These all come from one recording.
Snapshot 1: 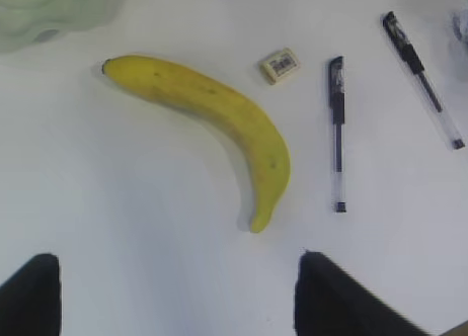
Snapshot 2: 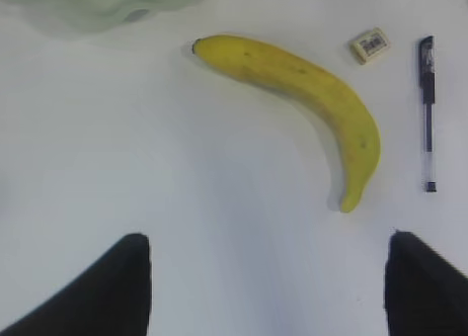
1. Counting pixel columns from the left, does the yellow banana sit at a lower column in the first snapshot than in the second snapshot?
yes
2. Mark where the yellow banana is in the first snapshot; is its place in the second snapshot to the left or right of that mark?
right
